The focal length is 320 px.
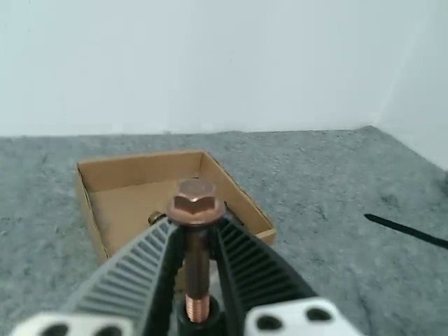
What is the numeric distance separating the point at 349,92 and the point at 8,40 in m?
0.581

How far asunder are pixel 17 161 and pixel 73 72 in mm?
132

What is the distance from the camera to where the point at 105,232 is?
322 mm

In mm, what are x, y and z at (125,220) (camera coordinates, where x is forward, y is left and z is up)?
(340, 105, -54)

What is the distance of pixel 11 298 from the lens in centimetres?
24.7

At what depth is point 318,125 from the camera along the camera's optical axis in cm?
67.1

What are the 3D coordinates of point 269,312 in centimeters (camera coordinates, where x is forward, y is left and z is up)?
(7.2, -1.0, -3.2)

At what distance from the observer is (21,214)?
31.3 centimetres

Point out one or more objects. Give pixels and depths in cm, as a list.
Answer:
- copper bolt (195, 241): 11.6 cm

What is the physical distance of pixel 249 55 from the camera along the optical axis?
1.662ft

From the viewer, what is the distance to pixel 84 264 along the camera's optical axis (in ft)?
0.919

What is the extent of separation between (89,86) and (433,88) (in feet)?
2.127

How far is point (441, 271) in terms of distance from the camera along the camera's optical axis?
1.220 feet

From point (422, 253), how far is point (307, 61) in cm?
35.5

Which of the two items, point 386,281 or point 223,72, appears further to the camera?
point 223,72

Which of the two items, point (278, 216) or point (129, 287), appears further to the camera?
point (278, 216)

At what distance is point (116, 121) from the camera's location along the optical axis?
47.6cm

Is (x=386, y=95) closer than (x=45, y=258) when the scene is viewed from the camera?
No
